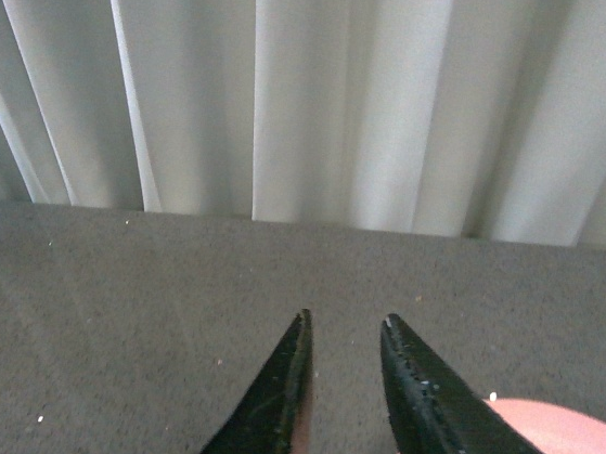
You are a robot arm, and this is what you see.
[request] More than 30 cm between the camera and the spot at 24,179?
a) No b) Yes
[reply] b
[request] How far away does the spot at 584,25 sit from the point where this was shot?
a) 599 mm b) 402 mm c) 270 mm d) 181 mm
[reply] b
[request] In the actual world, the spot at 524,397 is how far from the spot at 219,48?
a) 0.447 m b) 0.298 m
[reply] a
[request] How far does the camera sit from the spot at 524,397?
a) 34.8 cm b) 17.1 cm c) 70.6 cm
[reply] a
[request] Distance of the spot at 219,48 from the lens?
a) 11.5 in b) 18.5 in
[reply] b
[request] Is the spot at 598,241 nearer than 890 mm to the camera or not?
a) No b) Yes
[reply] b
